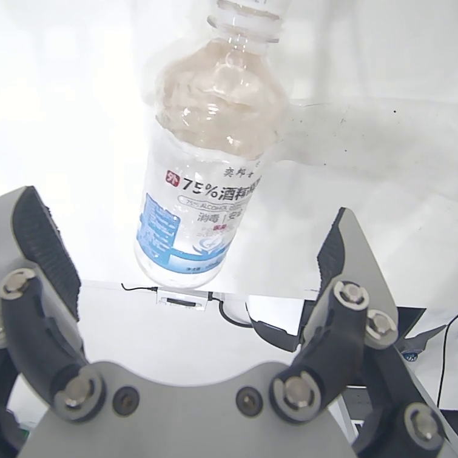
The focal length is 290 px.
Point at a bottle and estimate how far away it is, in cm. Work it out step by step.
Position in the image: (221, 106)
Endpoints: (155, 119), (278, 136)
Apparent span = sqrt((278 - 155)**2 + (136 - 119)**2) = 124 px
Physical span ~ 5.9 cm
Distance = focal length * physical span / apparent span = 290 * 5.9 / 124 = 13.8 cm
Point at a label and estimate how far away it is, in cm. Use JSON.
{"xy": [197, 193], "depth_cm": 14.1}
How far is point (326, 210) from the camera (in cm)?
21.8
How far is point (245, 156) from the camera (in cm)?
13.2
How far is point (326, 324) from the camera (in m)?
0.08
